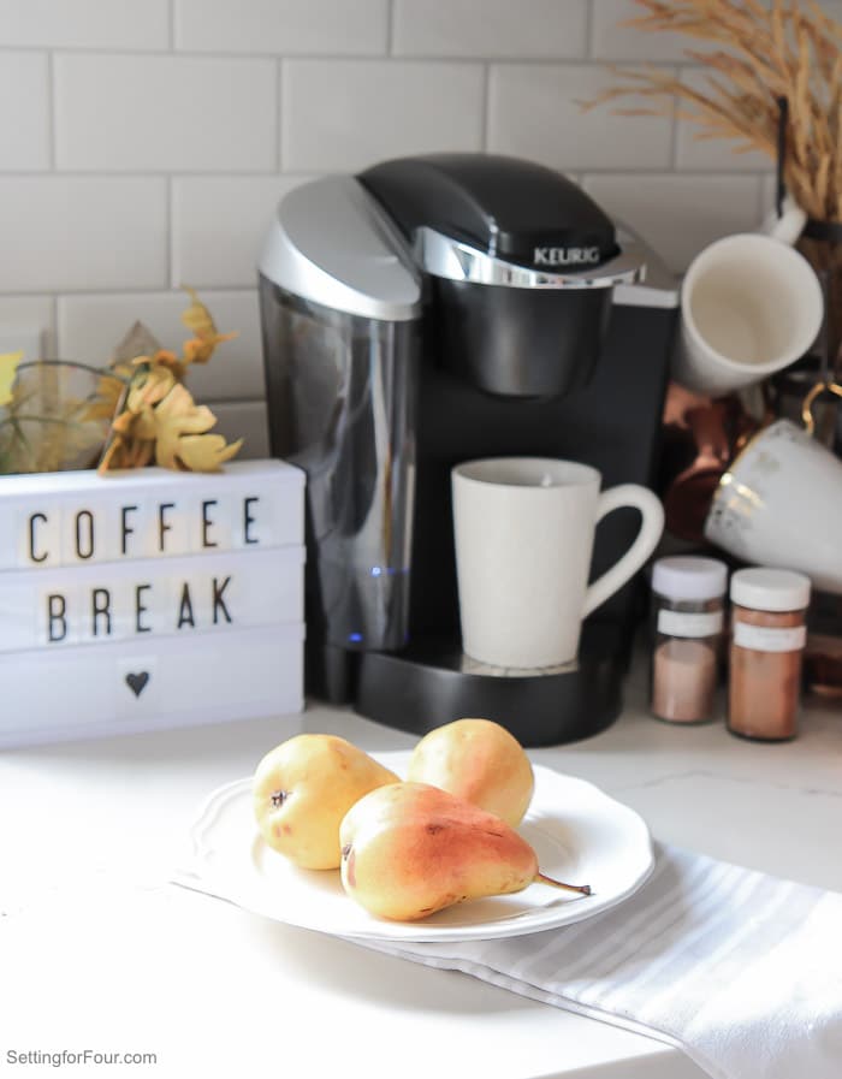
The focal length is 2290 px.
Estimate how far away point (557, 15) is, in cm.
151.7
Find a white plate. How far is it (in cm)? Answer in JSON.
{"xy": [325, 905], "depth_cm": 107.1}
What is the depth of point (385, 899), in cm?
104.4
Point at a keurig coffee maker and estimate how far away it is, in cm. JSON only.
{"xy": [438, 390], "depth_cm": 133.5}
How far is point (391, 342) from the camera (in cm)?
128.4
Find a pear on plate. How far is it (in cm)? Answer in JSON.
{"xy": [431, 853], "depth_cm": 103.9}
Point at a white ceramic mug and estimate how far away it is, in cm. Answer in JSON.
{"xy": [535, 556], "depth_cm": 129.5}
